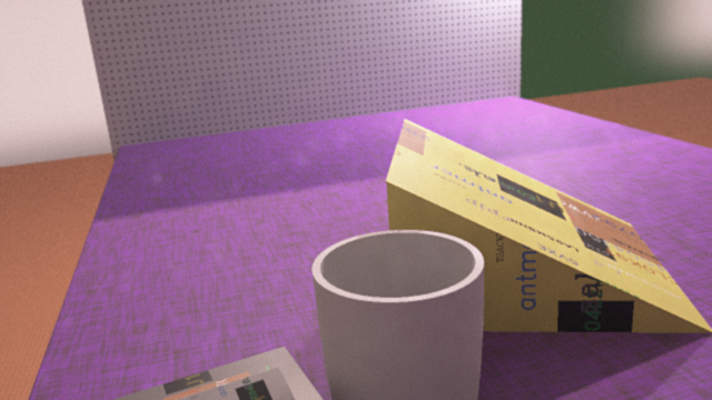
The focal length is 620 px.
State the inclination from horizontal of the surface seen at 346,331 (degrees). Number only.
89

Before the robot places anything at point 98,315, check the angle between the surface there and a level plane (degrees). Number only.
0

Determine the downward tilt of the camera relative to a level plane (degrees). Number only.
19

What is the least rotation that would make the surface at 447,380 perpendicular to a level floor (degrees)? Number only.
3

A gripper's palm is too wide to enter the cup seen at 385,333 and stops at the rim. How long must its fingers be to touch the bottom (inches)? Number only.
2.5

